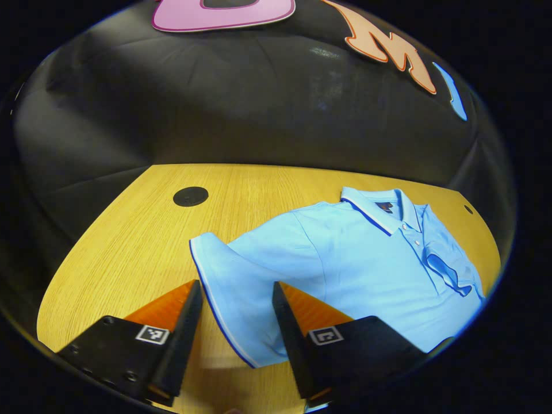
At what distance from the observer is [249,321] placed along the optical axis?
0.358 ft

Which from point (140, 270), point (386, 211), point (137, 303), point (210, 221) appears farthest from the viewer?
point (386, 211)

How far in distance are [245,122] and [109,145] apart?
28.2cm

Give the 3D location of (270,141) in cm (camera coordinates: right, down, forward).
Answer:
(-0.6, -13.8, 32.2)

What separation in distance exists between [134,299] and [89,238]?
12.4 centimetres

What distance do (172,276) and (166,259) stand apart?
0.075 feet

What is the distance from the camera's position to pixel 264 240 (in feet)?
0.607

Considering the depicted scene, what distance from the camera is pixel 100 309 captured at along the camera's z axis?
78mm

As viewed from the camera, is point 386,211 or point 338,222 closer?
point 338,222

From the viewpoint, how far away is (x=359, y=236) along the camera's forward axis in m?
0.215

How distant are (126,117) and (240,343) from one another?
418 mm

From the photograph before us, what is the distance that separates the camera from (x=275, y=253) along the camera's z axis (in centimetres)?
17.4

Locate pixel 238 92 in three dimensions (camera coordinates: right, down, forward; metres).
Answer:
(-0.052, -0.219, 0.250)

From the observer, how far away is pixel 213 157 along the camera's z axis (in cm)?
32.5

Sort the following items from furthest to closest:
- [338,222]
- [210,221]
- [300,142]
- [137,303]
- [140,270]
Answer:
[300,142], [338,222], [210,221], [140,270], [137,303]

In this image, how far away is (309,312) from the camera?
0.092 m

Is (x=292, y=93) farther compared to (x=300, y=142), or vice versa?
(x=300, y=142)

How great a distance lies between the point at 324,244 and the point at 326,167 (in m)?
0.237

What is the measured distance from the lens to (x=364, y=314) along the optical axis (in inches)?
4.96

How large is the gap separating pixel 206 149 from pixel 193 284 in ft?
0.921

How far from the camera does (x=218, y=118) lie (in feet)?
0.904

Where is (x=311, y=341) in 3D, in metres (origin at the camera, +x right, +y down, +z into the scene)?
(0.020, 0.067, 0.061)

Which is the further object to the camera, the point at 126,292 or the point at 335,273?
the point at 335,273
